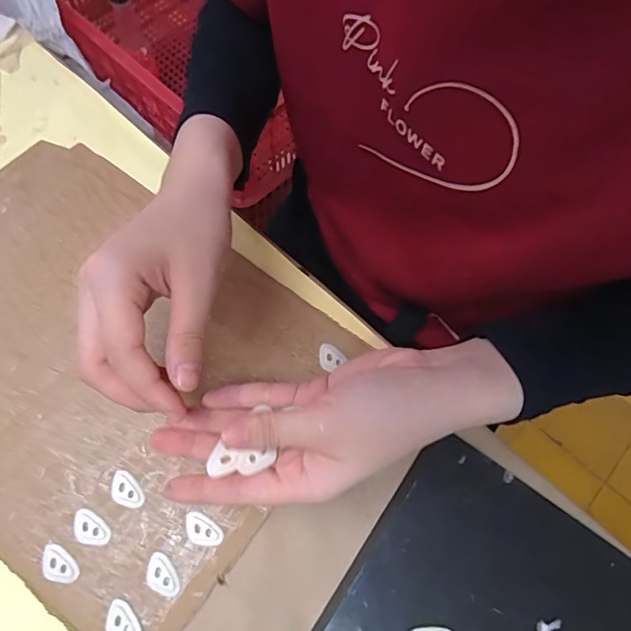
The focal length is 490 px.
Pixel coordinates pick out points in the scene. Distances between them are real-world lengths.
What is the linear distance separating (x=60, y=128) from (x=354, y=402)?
1.139 feet

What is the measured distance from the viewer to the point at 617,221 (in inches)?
8.90

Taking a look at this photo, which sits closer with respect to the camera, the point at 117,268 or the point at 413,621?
the point at 117,268

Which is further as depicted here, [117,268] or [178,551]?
[178,551]

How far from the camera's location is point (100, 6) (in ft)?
3.251

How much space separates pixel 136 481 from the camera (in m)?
0.305

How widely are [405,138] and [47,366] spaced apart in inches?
10.93

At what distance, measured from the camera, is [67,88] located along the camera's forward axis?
1.389 feet

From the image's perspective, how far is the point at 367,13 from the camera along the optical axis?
0.273 m

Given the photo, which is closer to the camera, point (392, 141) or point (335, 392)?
point (335, 392)

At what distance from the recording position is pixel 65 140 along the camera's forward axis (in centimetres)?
39.8

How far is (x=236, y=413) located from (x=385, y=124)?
198 millimetres

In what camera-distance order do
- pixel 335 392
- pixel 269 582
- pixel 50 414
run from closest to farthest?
pixel 335 392
pixel 269 582
pixel 50 414

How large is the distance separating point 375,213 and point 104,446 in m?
0.249

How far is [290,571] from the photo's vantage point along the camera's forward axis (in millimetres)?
291

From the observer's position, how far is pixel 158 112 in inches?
31.63

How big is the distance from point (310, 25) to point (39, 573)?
1.213 feet

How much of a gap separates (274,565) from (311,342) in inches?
5.66

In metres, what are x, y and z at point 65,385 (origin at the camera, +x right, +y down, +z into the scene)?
(-0.168, 0.047, 0.326)

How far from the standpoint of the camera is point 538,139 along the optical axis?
23.1 cm

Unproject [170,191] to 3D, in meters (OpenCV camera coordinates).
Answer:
(-0.082, -0.070, 0.275)

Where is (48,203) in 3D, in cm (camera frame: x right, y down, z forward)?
(-20.6, -8.6, 37.6)

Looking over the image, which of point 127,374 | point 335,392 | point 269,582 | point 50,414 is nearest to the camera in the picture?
point 127,374
